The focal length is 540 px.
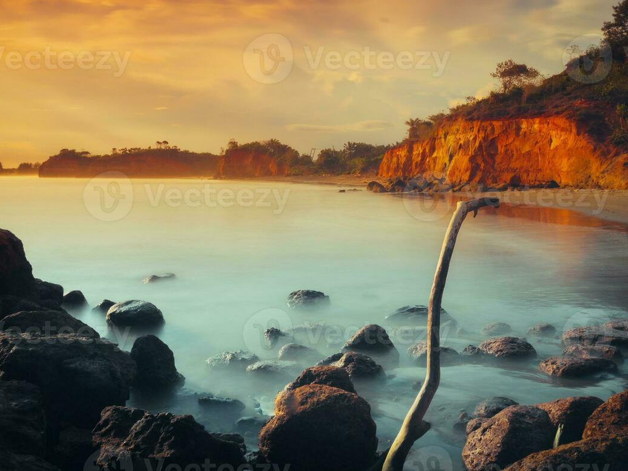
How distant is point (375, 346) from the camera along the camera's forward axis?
8.27m

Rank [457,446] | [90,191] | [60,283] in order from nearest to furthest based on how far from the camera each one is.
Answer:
[457,446] < [60,283] < [90,191]

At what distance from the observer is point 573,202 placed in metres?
31.4

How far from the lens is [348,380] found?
19.7 feet

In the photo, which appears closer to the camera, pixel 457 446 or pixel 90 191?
pixel 457 446

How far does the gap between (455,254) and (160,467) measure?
15.5 metres

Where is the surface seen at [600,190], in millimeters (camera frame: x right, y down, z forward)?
(17181, -2701, 32477)

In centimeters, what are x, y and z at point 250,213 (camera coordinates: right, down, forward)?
(-468, -164, 3990)

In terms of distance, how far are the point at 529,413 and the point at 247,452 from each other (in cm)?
263

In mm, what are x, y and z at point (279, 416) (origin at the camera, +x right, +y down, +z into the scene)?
(-320, 1675, 5089)

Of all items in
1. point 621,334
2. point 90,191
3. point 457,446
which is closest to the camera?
point 457,446

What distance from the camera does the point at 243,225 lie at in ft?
104

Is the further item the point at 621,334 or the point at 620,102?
the point at 620,102

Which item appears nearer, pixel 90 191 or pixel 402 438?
pixel 402 438

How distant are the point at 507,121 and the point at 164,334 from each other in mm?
41072

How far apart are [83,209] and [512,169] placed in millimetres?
35279

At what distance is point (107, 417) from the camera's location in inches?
199

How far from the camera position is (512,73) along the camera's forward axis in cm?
5207

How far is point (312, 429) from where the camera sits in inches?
192

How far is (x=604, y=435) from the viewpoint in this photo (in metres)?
4.14

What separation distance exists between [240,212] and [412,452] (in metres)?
36.6

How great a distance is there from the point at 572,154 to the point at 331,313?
32.7m

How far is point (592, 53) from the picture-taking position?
40.6 metres
